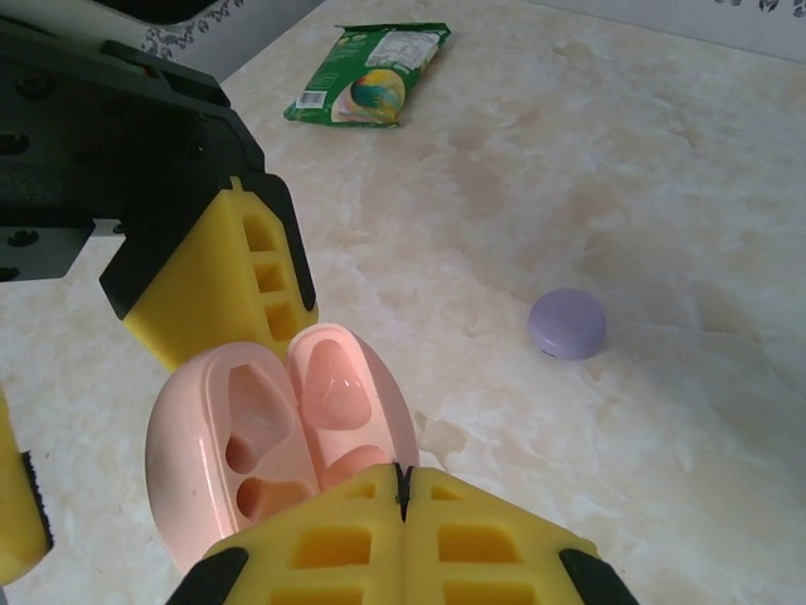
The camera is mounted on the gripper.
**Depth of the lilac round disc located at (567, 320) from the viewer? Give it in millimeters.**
I'd say 317 millimeters.

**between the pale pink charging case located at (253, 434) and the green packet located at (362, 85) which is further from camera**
The green packet sits farther back.

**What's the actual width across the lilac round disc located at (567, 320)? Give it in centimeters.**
4.7 centimeters, roughly.

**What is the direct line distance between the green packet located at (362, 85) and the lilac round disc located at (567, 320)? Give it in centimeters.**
Straight line: 32.5 centimeters.

